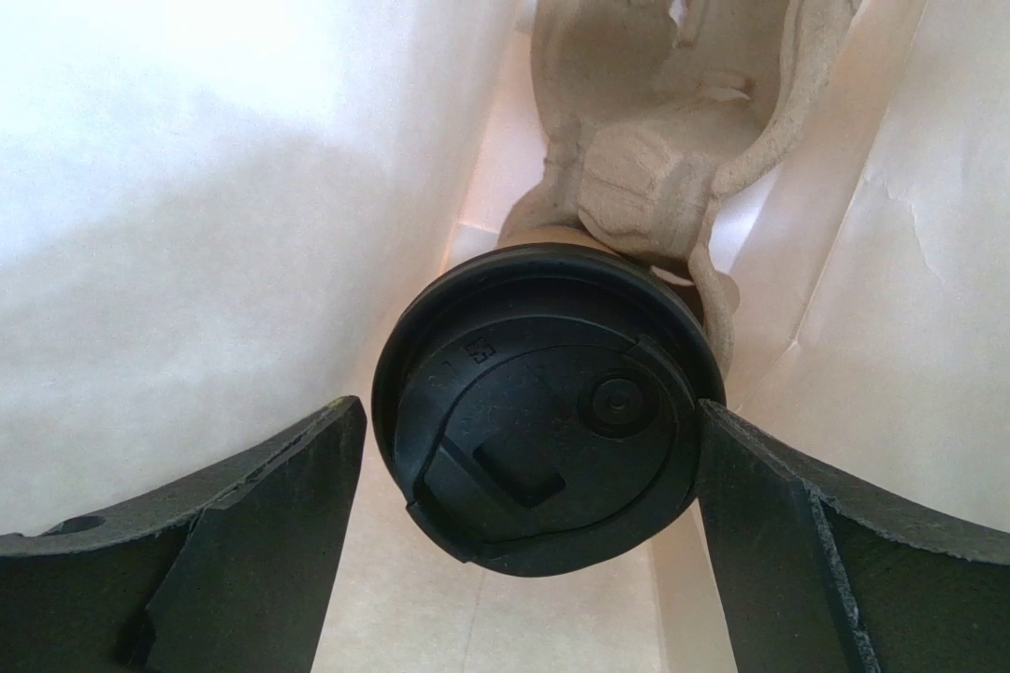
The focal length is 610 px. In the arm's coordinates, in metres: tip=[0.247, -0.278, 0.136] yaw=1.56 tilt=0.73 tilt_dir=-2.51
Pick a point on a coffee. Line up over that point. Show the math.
Coffee: pixel (543, 408)
Where the gripper would land: (527, 419)
Gap right in the image ≈ 0.005 m
Gap up in the image ≈ 0.004 m
Image right, in the arm's axes = (cos(yaw), sin(yaw)) = (cos(1.56), sin(1.56)) = (0.011, 1.000)
Image up, in the arm's axes = (-sin(yaw), cos(yaw)) = (-1.000, 0.011)
Move = gap right × image right + gap up × image up = 0.005 × (0.011, 1.000) + 0.004 × (-1.000, 0.011) = (-0.004, 0.005) m
Target = tip + move = (0.247, -0.278) + (-0.004, 0.005) = (0.243, -0.273) m
Length of the move = √((-0.004)² + 0.005²) = 0.006 m
Lined up before moving (within 0.02 m)? 0.006 < 0.02, so yes
